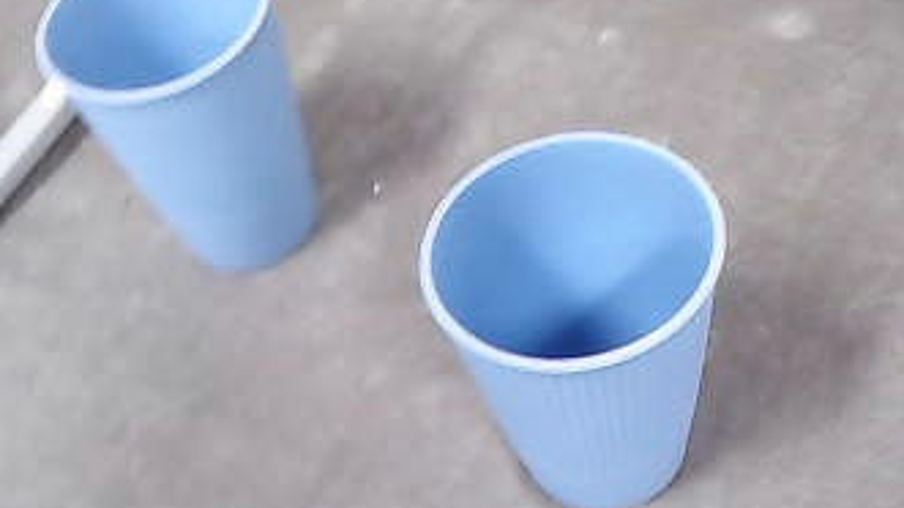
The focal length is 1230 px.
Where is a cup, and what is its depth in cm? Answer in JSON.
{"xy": [574, 252], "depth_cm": 39.1}
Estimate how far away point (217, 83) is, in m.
0.401
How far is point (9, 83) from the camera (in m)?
0.583
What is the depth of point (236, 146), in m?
0.427
